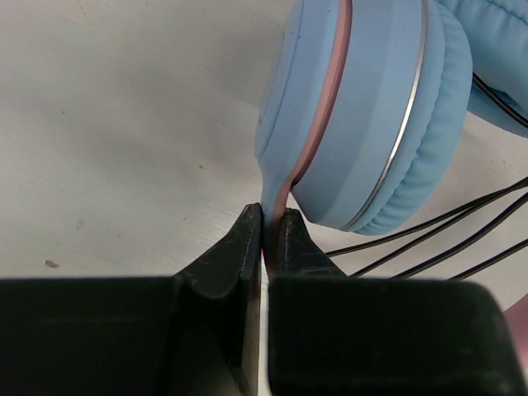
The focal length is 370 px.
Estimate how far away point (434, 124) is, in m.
0.102
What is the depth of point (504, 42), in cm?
10.8
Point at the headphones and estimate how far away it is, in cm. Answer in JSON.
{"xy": [372, 92], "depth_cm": 9.6}
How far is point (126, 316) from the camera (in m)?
0.033
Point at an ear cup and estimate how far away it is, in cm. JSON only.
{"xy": [425, 152], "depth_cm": 10.4}
